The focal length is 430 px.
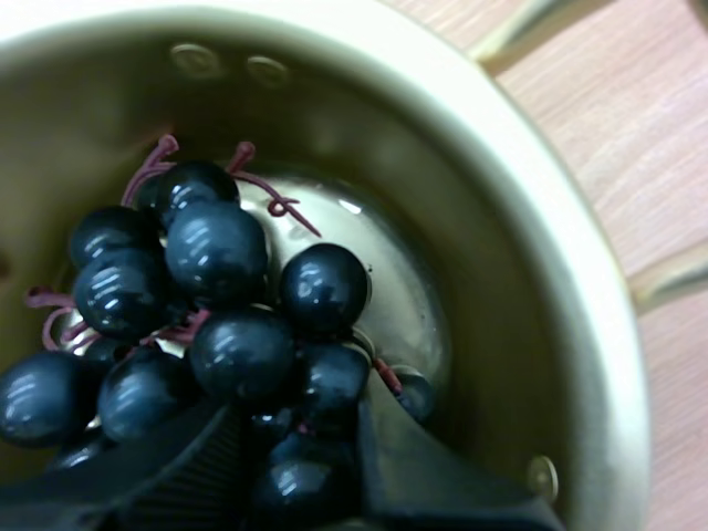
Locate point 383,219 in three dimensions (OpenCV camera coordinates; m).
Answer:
(0.008, -0.016, 0.136)

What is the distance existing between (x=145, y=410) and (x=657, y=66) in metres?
0.18

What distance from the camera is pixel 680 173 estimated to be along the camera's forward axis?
13.7 cm

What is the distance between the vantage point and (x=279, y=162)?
137 mm

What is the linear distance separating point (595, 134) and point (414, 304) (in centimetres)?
8.0

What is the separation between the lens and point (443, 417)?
0.453ft

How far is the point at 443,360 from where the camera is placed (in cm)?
13.7

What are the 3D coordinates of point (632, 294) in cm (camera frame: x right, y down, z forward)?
(8.9, 0.8, 13.8)

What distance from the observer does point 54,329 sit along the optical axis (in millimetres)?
136

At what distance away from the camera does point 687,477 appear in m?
0.14

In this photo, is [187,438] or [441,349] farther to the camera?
[441,349]

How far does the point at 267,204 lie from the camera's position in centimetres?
14.0

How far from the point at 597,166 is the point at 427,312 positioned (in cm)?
7.2

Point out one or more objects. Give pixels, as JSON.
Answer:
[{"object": "open gold pot", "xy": [531, 310]}]

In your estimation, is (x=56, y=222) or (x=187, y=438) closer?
(x=187, y=438)

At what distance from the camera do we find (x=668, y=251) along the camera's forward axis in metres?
0.14

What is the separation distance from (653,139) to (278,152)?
0.12 metres

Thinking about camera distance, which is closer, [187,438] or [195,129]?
[187,438]
